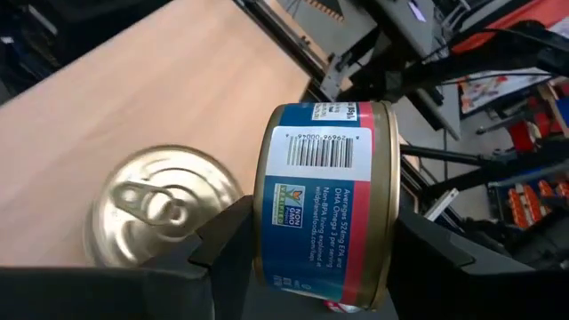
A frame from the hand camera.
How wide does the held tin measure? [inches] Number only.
1.7
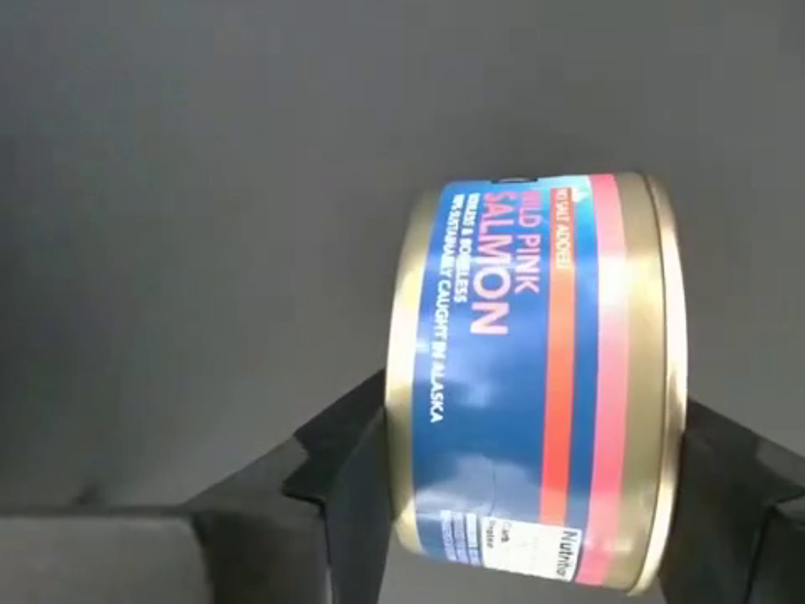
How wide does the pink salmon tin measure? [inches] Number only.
1.8
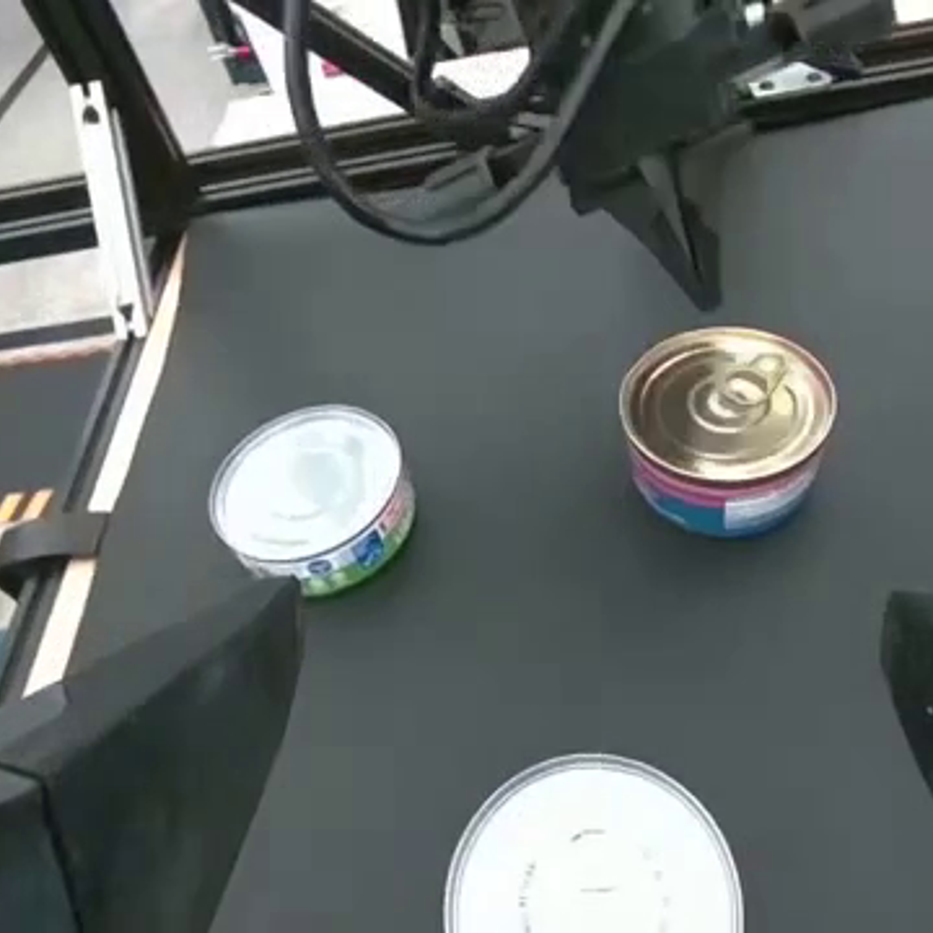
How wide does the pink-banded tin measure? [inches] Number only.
3.1
